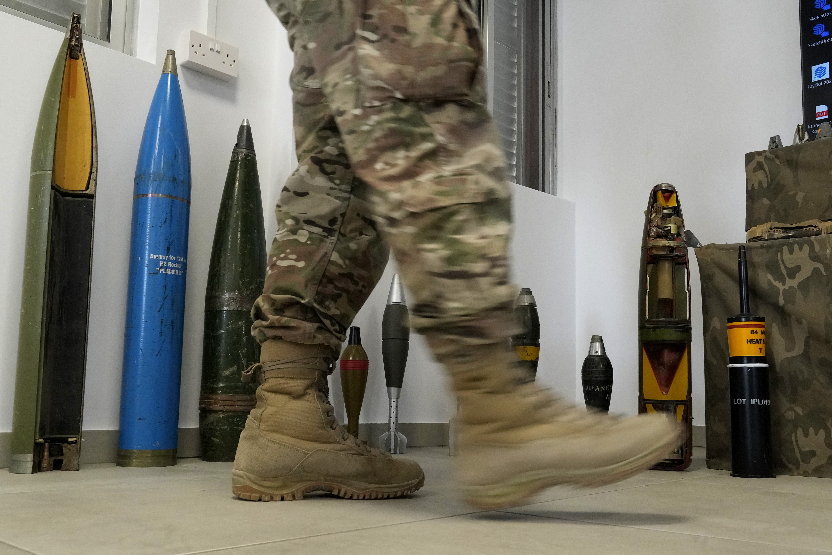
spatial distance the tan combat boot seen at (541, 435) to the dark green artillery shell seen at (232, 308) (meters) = 1.08
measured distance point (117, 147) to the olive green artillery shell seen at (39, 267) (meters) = 0.41
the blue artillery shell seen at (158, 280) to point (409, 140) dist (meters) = 0.96
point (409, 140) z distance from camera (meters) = 1.55
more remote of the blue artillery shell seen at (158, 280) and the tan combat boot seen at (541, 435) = blue artillery shell
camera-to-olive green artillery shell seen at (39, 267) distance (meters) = 2.11
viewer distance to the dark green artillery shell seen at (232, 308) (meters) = 2.39
